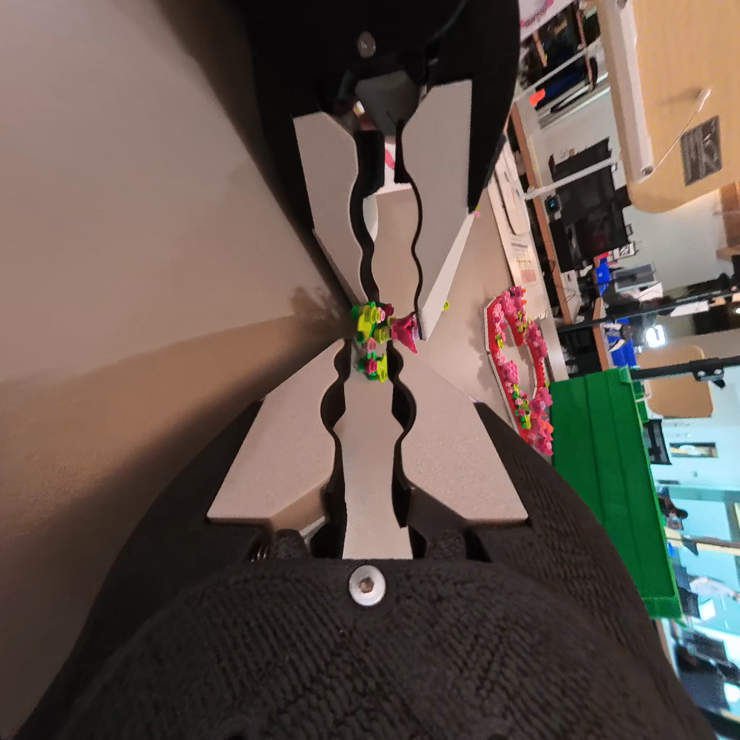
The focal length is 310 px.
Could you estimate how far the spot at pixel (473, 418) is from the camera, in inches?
3.5
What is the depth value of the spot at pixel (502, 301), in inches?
13.1
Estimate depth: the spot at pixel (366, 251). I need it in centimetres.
14.6
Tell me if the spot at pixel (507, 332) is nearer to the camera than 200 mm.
no
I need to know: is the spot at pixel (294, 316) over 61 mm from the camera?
yes
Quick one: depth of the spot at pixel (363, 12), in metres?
0.099
